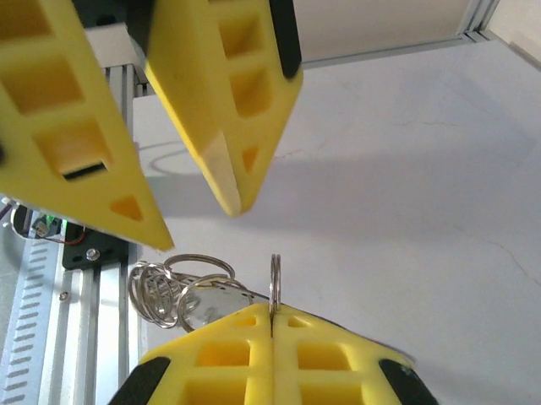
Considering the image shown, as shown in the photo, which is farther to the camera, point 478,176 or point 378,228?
point 478,176

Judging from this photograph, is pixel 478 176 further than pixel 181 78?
Yes

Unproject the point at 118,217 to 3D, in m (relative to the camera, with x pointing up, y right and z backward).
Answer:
(-0.003, -0.031, -0.069)

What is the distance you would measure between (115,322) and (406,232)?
1.100 ft

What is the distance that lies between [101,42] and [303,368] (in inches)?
26.18

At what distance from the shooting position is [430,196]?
42.5 centimetres

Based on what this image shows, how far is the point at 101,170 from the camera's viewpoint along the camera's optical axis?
6.7 centimetres

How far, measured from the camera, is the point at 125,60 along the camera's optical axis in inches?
23.86

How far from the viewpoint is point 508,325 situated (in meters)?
0.328

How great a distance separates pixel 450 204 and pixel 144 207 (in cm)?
43.0

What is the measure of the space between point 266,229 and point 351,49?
51.8 centimetres

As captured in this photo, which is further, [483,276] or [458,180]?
[458,180]

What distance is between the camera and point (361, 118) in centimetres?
51.7

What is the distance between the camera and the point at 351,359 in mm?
66

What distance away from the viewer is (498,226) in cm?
39.7

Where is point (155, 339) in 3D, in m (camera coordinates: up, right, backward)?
(-0.135, -0.111, -0.323)

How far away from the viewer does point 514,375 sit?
0.988ft
